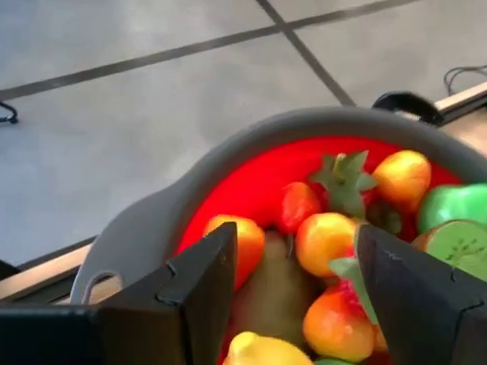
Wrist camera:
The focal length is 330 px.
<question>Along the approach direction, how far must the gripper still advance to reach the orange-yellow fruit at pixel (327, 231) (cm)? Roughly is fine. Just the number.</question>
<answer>4</answer>
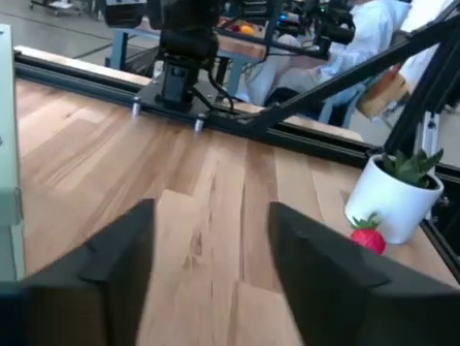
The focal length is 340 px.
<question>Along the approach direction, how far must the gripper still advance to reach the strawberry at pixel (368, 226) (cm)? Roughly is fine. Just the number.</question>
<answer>21</answer>
